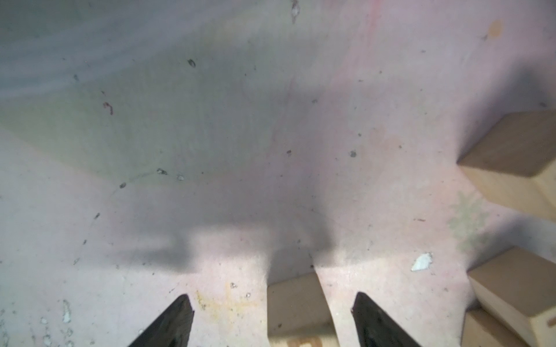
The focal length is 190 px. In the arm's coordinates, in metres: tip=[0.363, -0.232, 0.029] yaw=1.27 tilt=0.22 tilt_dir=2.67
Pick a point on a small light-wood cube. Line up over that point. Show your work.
Small light-wood cube: pixel (300, 323)
Where the gripper would land: (271, 290)
Offset right in the image ≈ 0.012 m
Offset up in the image ≈ -0.001 m
Image right, in the arm's axes = (cos(yaw), sin(yaw)) = (cos(1.27), sin(1.27)) = (0.296, 0.955)
Image up, in the arm's axes = (-sin(yaw), cos(yaw)) = (-0.955, 0.296)
Move = offset right × image right + offset up × image up = 0.012 × (0.296, 0.955) + (-0.001) × (-0.955, 0.296) = (0.005, 0.011) m
New position = tip + move = (0.363, -0.232) + (0.005, 0.011) = (0.368, -0.221) m
Length of the move = √(0.005² + 0.011²) = 0.012 m
Lined up already (within 0.02 m)? 0.012 < 0.02, so yes
